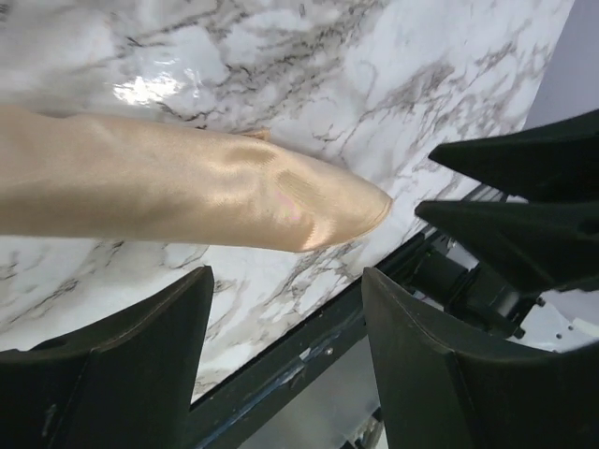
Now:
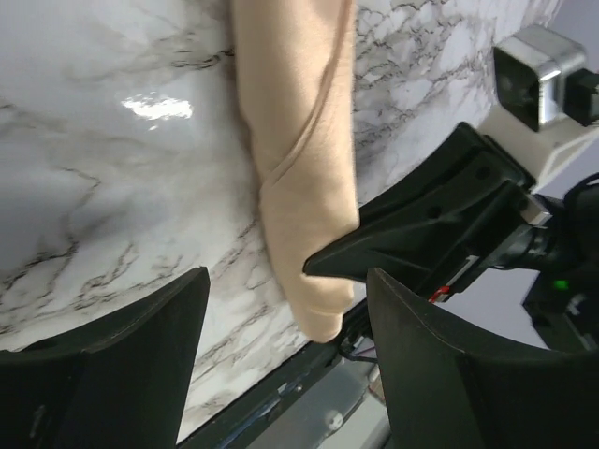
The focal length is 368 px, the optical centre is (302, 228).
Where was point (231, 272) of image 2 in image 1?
[129, 255]
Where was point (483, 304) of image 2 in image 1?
hidden
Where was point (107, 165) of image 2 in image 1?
out of view
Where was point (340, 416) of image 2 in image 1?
hidden
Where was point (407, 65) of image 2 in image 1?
out of view
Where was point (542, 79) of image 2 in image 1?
out of view
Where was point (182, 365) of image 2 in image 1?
on the gripper
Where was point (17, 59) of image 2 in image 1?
out of view
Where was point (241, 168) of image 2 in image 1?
hidden
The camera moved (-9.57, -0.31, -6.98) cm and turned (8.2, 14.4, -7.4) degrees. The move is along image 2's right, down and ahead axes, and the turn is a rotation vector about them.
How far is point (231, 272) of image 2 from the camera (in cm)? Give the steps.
Same point in image 1: (129, 255)
Lens distortion: small
Without the rotation = (129, 255) rotated by (-8.2, -14.4, 7.4) degrees = (-13, 285)
Disparity in x = -13 − 231 = -244 px
Pixels from centre = -13 − 302 = -315 px
Depth = (focal length × move right − pixels from centre × move ahead) / disparity = (368 × (-9.57) − (-315) × (-6.98)) / (-244) = (-3521.76 − 2198.7) / (-244) = -5720.46 / (-244) = 23.4 cm
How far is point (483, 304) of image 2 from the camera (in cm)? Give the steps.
Same point in image 1: hidden, so can't triangulate
Estimated depth ≈ 79.5 cm
